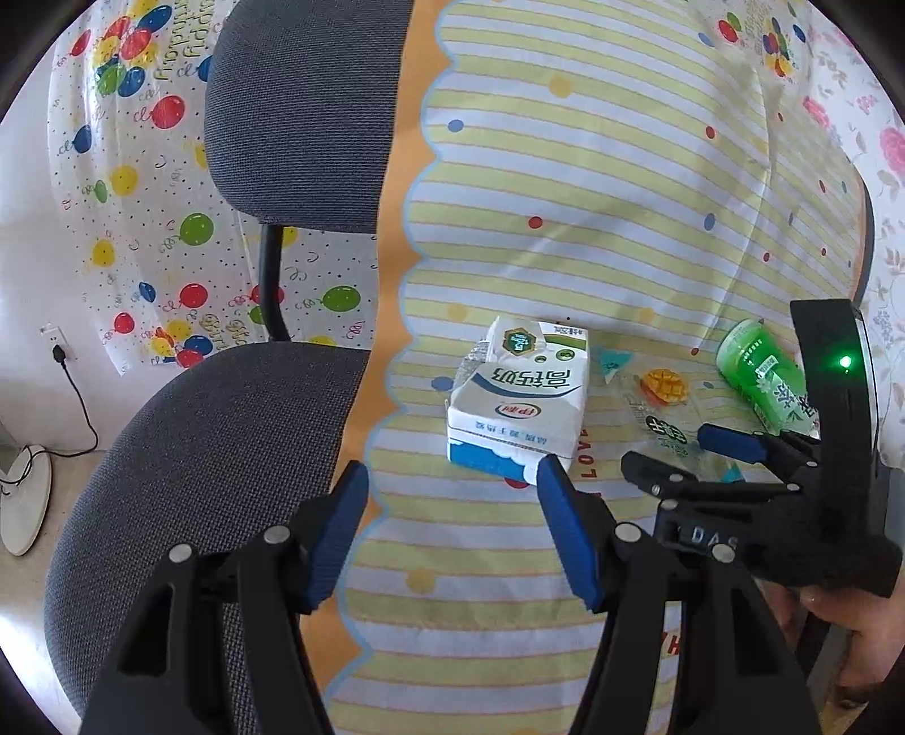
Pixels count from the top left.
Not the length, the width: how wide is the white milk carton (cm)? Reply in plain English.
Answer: Best guess: 7.0cm.
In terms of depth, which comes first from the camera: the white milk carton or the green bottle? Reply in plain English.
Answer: Going with the white milk carton.
